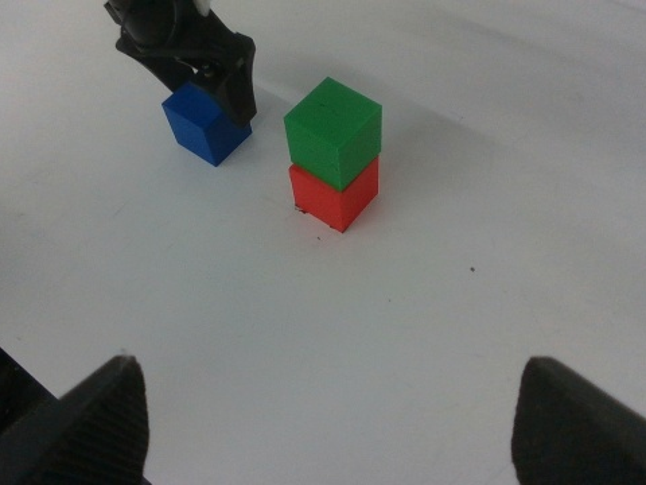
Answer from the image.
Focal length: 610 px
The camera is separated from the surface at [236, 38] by 431 mm.
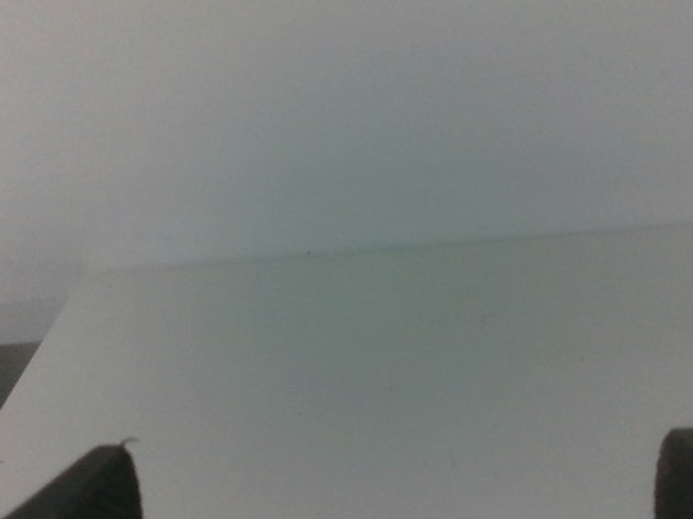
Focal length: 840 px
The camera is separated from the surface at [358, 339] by 517 mm.
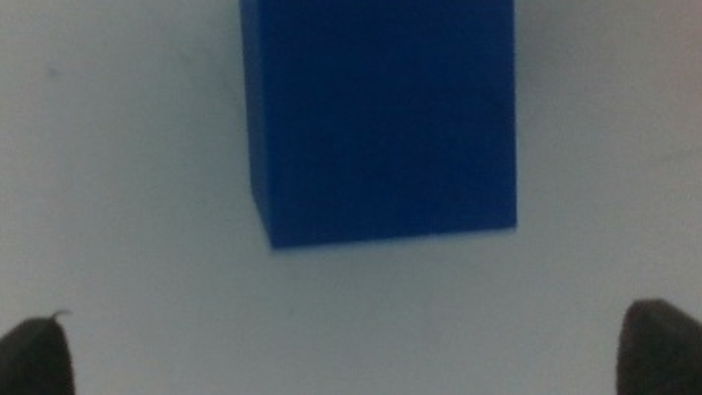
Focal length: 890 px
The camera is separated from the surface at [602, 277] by 240 mm.
